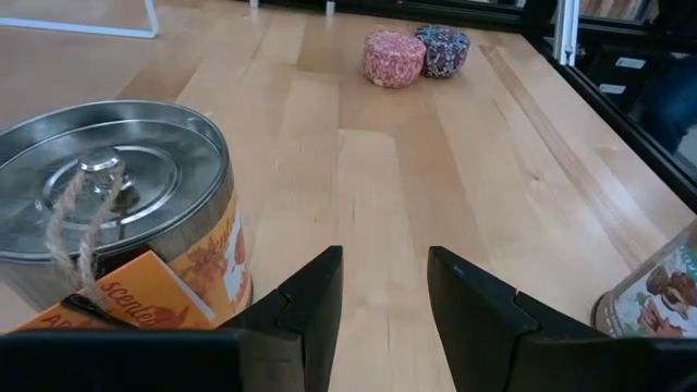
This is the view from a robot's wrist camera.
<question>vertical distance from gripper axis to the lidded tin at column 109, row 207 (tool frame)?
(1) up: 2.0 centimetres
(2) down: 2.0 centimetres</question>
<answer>(1) up: 2.0 centimetres</answer>
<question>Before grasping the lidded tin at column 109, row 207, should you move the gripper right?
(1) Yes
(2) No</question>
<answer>(2) No</answer>
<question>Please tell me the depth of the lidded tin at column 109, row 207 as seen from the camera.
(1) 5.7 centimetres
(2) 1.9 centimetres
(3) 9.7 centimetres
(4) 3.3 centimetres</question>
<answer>(3) 9.7 centimetres</answer>
